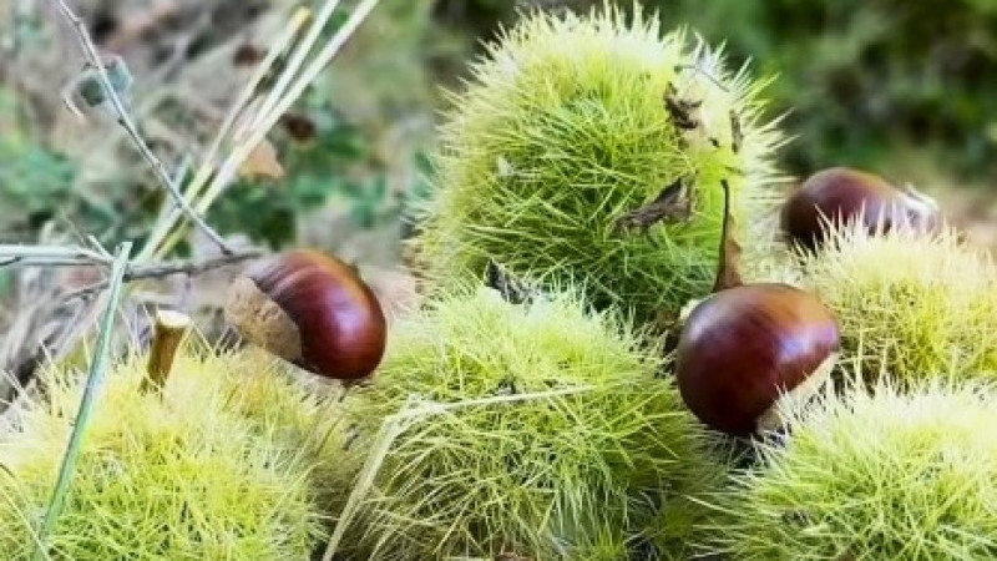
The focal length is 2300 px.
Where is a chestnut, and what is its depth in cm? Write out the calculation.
Location: (753, 348)
Opposite edges: (725, 181), (738, 435)
Size in pixels = sqrt((738 - 725)^2 + (435 - 181)^2) = 254 px
Actual size: about 4.6 cm
Distance from the camera = focal length * actual size / size in pixels = 2300 * 4.6 / 254 = 41.7 cm
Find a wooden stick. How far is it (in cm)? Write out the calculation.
Location: (165, 347)
Opposite edges: (147, 390), (176, 312)
Size in pixels = sqrt((176 - 147)^2 + (390 - 312)^2) = 83 px
Actual size: about 1.5 cm
Distance from the camera = focal length * actual size / size in pixels = 2300 * 1.5 / 83 = 41.6 cm
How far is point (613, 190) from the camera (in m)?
0.467
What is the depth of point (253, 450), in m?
0.418
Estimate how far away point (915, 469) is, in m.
0.390
